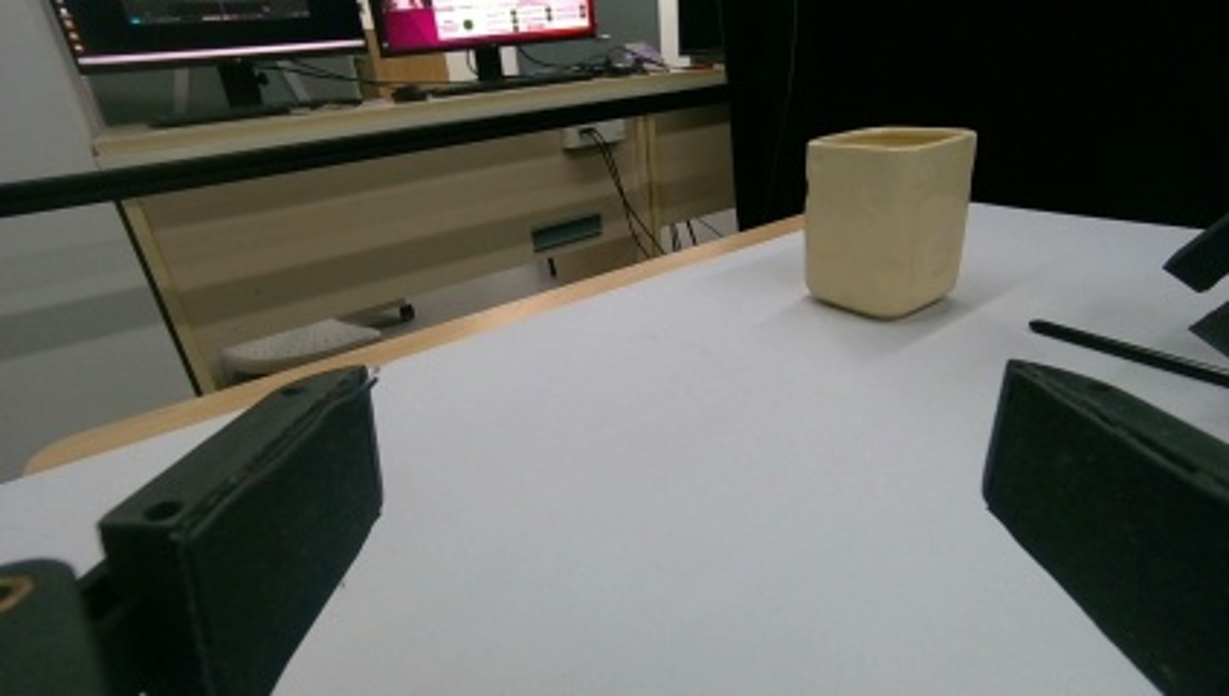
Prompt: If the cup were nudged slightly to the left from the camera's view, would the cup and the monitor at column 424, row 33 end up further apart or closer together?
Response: closer together

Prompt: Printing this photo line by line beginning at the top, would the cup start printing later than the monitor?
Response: yes

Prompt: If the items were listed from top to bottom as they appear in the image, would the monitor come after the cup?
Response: no

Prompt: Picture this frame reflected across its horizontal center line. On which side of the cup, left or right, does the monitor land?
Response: left

